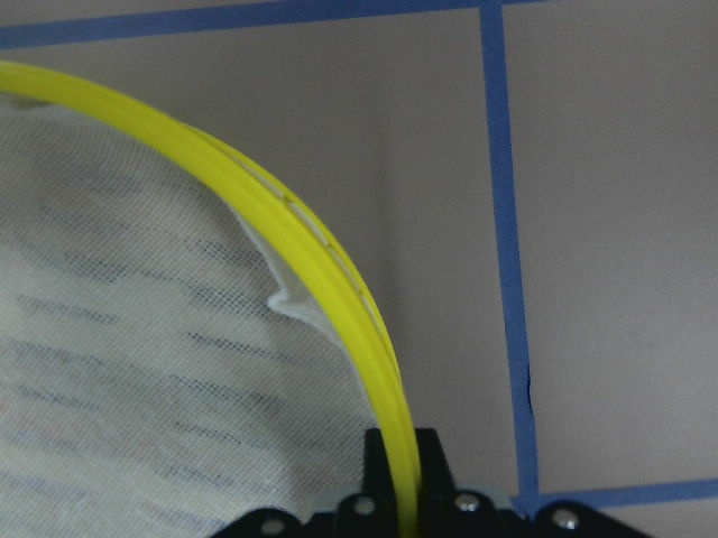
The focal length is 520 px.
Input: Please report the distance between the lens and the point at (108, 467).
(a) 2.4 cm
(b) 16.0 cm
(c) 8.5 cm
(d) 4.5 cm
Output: (b) 16.0 cm
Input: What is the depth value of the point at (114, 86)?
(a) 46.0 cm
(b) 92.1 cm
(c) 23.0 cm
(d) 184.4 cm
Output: (c) 23.0 cm
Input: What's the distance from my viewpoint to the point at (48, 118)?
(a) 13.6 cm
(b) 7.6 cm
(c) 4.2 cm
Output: (a) 13.6 cm
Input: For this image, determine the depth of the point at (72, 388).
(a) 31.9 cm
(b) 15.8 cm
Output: (b) 15.8 cm
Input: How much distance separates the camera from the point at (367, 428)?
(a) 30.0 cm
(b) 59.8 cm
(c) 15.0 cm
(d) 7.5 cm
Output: (c) 15.0 cm
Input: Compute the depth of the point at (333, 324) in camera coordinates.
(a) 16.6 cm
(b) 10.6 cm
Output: (b) 10.6 cm
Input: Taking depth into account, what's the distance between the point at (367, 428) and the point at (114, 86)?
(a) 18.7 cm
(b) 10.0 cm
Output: (a) 18.7 cm
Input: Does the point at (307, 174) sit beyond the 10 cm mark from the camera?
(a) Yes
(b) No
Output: (a) Yes
